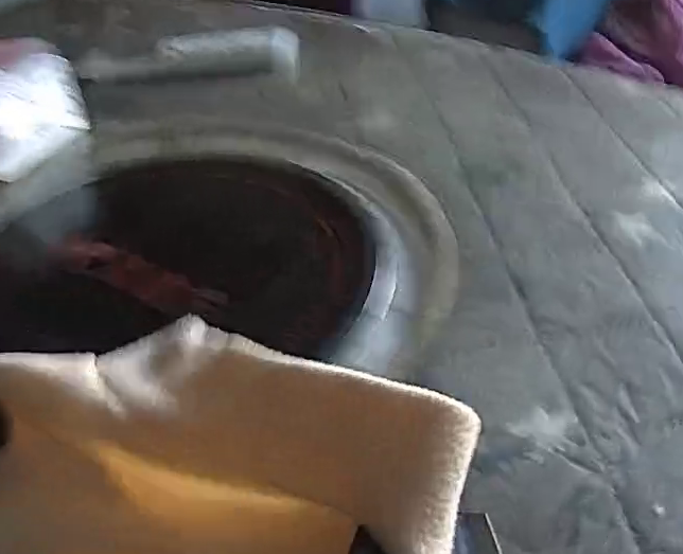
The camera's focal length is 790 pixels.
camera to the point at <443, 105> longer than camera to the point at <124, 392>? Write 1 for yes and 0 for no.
1
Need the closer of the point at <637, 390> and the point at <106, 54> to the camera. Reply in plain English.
Of the point at <637, 390> and the point at <106, 54>, the one in front from the camera's view is the point at <637, 390>.
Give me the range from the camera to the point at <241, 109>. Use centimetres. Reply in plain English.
Relative to the camera, the point at <241, 109> sits at a depth of 50 centimeters.
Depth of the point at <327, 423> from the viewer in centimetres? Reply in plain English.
Looking through the camera, the point at <327, 423> is about 15 centimeters away.
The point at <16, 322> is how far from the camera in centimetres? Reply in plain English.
The point at <16, 322> has a depth from the camera of 34 centimeters.
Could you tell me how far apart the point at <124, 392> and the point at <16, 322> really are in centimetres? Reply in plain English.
A straight line from the point at <124, 392> to the point at <16, 322> would be 18 centimeters long.
